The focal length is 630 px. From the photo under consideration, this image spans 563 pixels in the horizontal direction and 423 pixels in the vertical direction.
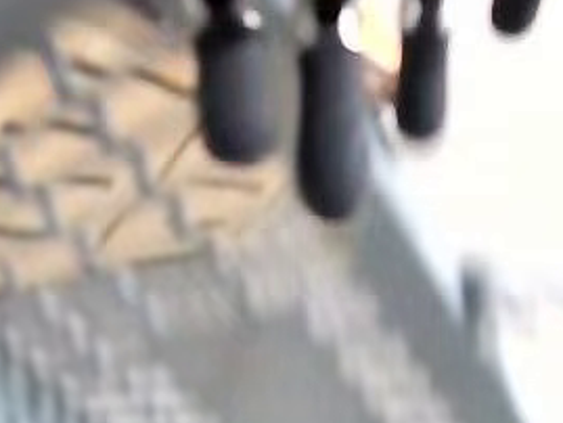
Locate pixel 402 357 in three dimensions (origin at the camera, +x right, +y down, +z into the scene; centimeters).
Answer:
(3.9, 4.5, 20.0)

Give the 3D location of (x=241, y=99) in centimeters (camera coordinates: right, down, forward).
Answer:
(-0.8, -2.2, 12.7)

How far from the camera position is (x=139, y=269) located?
22.0cm

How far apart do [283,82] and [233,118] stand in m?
0.02

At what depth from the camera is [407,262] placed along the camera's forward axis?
169mm

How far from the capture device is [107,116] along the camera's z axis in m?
0.17

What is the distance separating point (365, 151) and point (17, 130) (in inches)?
3.87

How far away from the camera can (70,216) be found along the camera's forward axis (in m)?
0.21

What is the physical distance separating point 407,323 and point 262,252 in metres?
0.05

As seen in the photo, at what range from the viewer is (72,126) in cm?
17.9

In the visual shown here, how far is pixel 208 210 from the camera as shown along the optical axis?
195mm

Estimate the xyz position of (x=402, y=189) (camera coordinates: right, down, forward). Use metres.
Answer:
(0.032, -0.006, 0.161)

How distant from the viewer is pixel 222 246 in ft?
0.66

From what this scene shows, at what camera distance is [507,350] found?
0.19 m

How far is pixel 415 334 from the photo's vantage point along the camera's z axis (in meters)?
0.19

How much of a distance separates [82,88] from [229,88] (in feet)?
0.19
